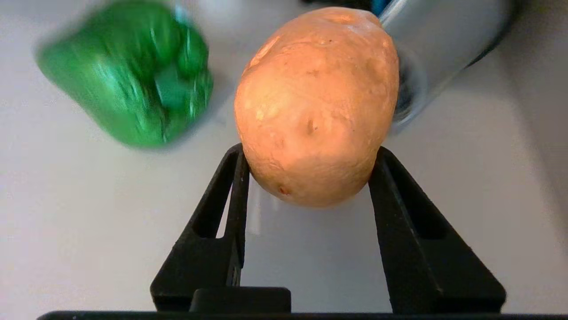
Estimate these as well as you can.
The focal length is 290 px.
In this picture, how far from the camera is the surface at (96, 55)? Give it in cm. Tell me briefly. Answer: About 14.2 cm from the camera.
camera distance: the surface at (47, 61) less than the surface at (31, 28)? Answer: yes
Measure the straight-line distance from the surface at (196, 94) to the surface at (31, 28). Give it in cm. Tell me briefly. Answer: About 20.4 cm.
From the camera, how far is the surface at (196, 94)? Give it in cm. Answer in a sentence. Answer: I'd estimate 19.2 cm.
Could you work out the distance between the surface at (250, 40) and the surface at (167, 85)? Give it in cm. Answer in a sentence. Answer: I get 10.6 cm.
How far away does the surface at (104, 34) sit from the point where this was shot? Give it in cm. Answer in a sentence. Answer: That's 14.7 cm.
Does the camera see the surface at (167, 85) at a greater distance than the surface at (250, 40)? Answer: no
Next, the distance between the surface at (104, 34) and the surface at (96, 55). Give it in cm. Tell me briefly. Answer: Around 1.4 cm, point to point.
